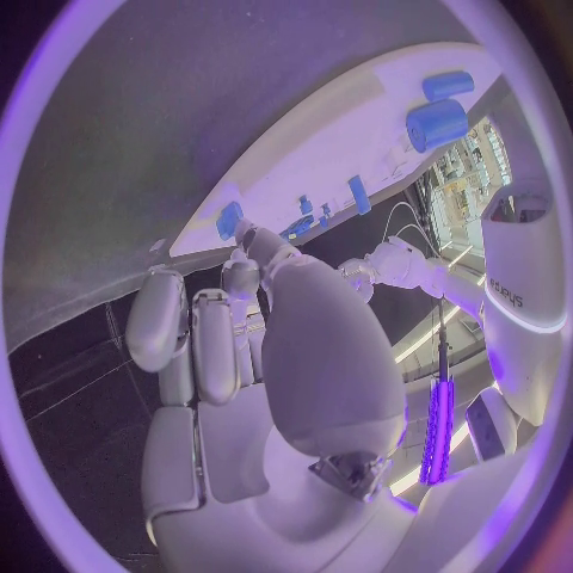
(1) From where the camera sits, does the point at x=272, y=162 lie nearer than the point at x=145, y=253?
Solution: Yes
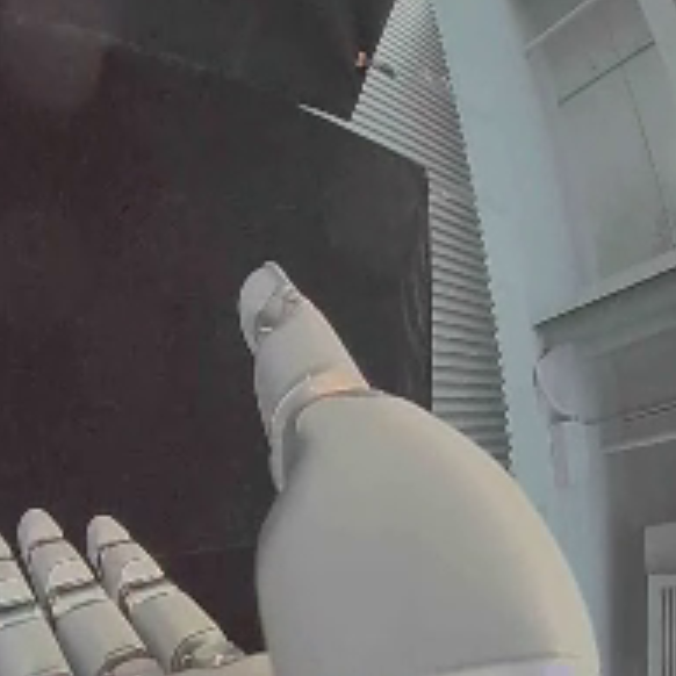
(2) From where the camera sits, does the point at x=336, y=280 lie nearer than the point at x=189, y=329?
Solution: No
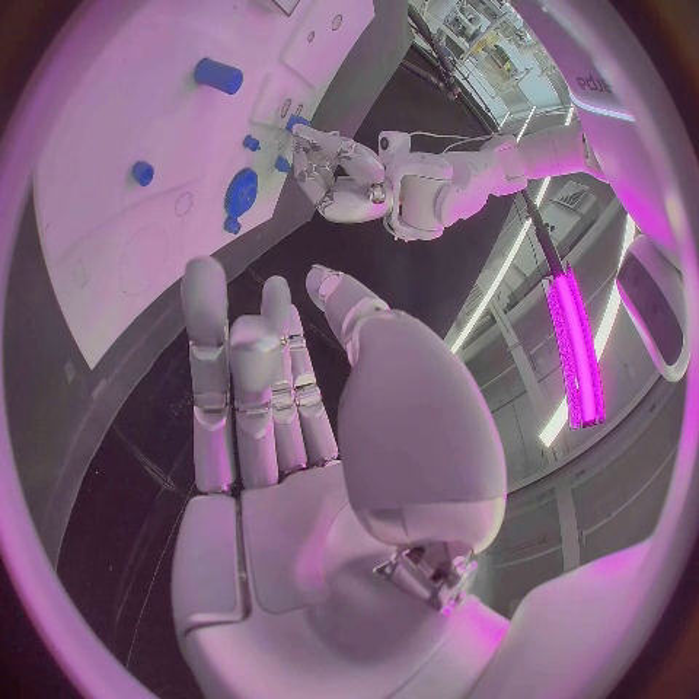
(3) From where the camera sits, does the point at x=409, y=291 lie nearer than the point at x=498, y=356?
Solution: Yes
